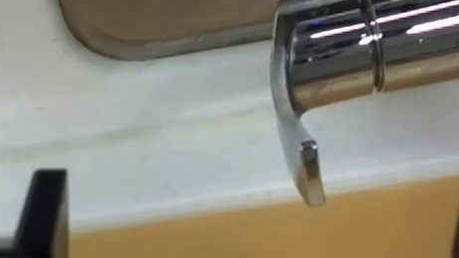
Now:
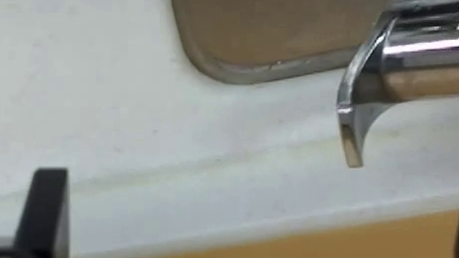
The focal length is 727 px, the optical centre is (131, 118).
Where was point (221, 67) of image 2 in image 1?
[109, 44]
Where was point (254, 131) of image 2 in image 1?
[146, 108]
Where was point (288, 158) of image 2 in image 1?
[182, 135]
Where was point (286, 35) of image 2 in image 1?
[178, 12]
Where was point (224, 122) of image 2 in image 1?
[114, 99]
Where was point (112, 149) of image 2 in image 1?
out of view
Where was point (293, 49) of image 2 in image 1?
[185, 26]
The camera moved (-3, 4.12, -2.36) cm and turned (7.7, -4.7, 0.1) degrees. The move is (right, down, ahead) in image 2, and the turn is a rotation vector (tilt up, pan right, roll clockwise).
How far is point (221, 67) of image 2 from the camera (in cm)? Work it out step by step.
In image 1: (109, 44)
Lens distortion: small
Without the rotation = (109, 44) rotated by (-7.7, 4.7, -0.1) degrees = (169, 142)
Disparity in y = 142 - 67 = 75 px
Pixels from centre = 142 - 118 = 24 px
Depth = (focal length * move down - pixels from centre * move ahead) / disparity = (727 * 4.12 - 24 * (-2.36)) / 75 = (2995.24 - (-56.64)) / 75 = 3051.88 / 75 = 40.7 cm
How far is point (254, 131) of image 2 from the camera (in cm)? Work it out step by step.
In image 1: (146, 108)
Lens distortion: small
Without the rotation = (146, 108) rotated by (-7.7, 4.7, -0.1) degrees = (206, 206)
Disparity in y = 206 - 131 = 75 px
Pixels from centre = 206 - 118 = 88 px
Depth = (focal length * move down - pixels from centre * move ahead) / disparity = (727 * 4.12 - 88 * (-2.36)) / 75 = (2995.24 - (-207.68)) / 75 = 3202.92 / 75 = 42.7 cm
